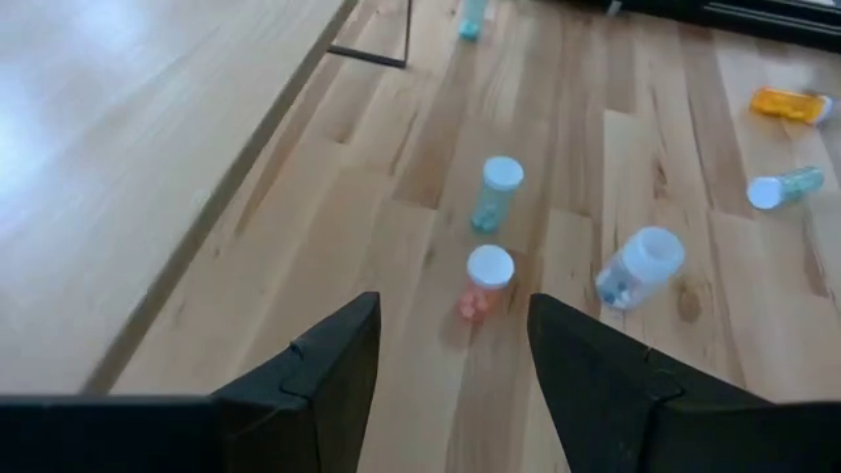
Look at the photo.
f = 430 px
Which direction, right or left, in the camera's frame, would you tell someone to slide the gripper so it sits level with the cap at (766, 185) side to side? Answer in JSON. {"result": "right"}
If detections are sorted by top-left-origin y in ascending order, which comes first, the pink bottle at (489, 262) or the cap at (766, 185)? Answer in JSON. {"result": "the cap"}
Were the cap at (766, 185) swapped with the pink bottle at (489, 262), would the cap at (766, 185) move toward the right side of the frame? Answer in JSON. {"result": "no"}
